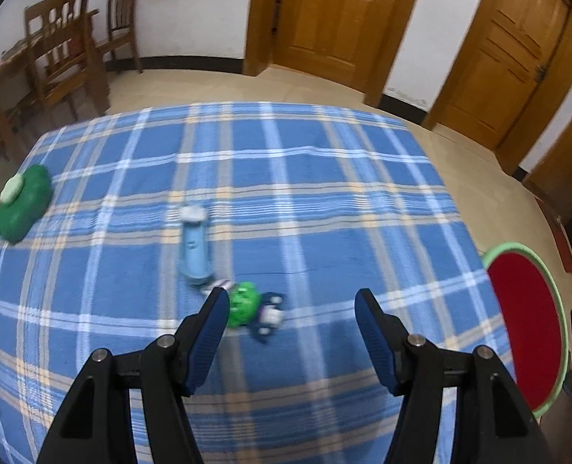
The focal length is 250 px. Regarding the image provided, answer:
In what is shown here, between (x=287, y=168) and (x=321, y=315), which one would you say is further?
(x=287, y=168)

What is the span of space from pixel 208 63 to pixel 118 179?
1858 millimetres

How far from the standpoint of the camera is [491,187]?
4.077ft

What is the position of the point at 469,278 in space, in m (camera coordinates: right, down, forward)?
(0.164, 0.042, 0.174)

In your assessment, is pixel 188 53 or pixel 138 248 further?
pixel 188 53

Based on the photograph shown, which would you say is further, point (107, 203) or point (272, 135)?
point (272, 135)

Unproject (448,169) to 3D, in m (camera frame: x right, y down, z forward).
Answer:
(0.993, -0.384, 1.237)

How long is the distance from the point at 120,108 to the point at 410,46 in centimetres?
190.4

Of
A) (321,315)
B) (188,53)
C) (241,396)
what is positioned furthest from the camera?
(188,53)

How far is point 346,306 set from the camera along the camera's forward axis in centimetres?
15.3

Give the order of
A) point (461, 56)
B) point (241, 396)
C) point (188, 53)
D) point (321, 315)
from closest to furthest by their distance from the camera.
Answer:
1. point (241, 396)
2. point (321, 315)
3. point (461, 56)
4. point (188, 53)

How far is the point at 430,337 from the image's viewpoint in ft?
0.47

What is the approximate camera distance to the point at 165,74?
59.38 inches

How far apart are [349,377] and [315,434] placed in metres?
0.04

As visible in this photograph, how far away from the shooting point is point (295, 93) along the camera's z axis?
1434 mm

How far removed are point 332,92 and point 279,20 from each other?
757 millimetres

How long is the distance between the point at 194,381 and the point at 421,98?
183.0cm

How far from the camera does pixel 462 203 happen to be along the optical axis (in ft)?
3.56

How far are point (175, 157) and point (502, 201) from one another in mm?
1859

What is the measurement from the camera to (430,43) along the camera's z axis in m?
0.97

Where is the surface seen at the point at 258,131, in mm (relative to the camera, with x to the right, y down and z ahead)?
(-29, -106, 243)

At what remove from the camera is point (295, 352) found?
0.441 feet

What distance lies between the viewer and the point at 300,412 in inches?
4.50
